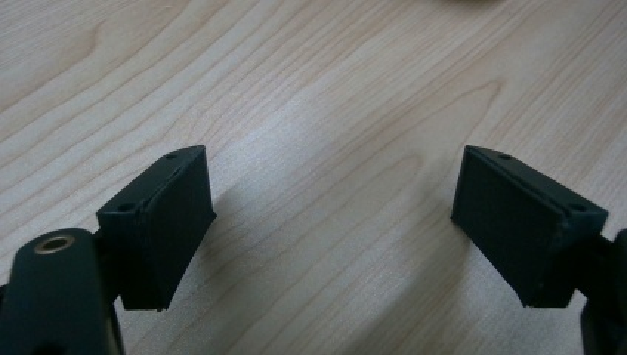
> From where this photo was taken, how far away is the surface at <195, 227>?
around 8.4 cm
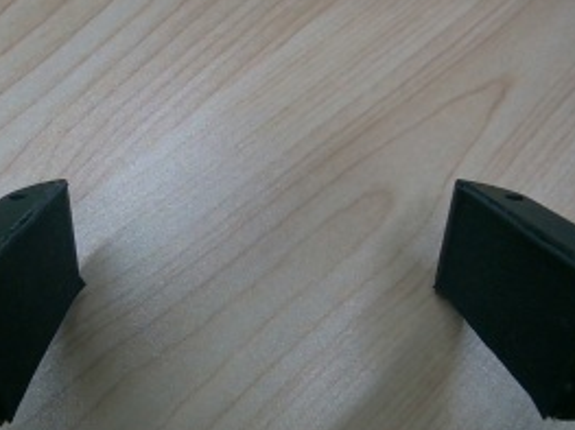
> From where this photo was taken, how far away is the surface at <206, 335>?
around 9.9 cm
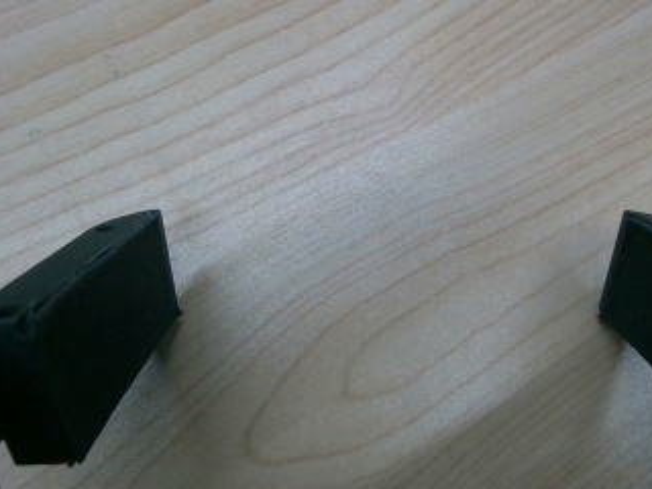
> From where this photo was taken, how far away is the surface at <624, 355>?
around 9.1 cm
